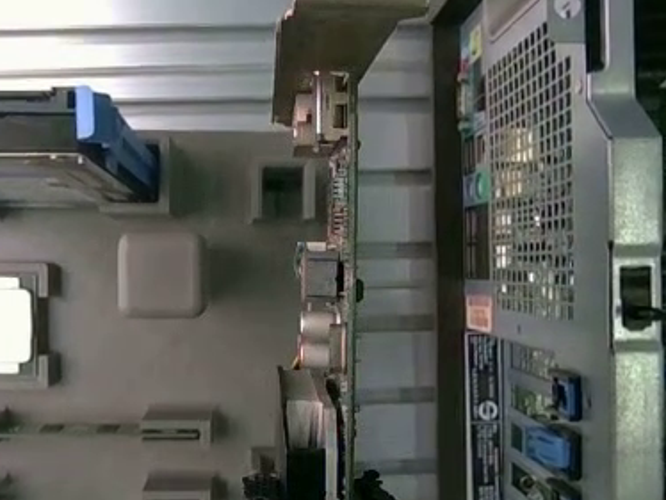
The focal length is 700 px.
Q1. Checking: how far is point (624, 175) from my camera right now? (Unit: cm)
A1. 22.4 cm

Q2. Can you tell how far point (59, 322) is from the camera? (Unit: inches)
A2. 14.2 in

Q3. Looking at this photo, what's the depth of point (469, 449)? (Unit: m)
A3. 0.372 m

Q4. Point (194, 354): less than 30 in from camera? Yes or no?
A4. Yes

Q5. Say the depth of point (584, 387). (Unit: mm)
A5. 240 mm

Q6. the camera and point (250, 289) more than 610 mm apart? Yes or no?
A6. No

